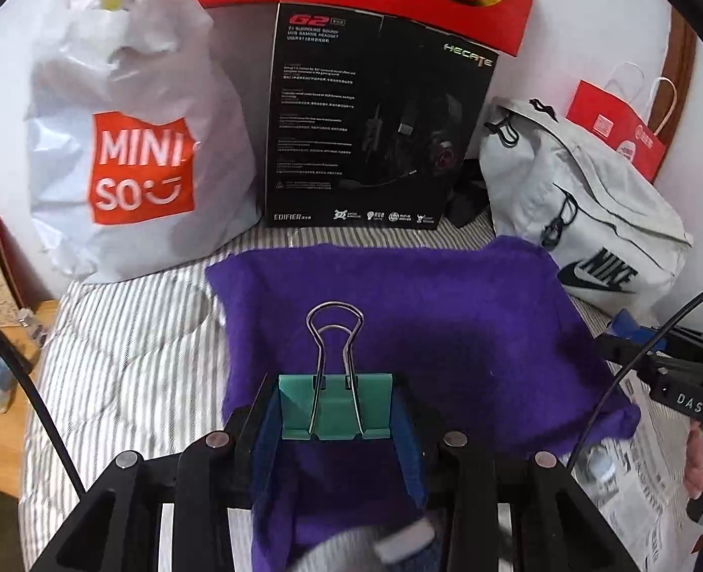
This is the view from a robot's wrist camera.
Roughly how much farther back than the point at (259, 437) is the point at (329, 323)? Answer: roughly 6.8 inches
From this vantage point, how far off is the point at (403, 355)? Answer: roughly 9.5 inches
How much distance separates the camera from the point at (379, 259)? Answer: roughly 10.8 inches
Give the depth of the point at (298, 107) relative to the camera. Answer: roughly 9.3 inches
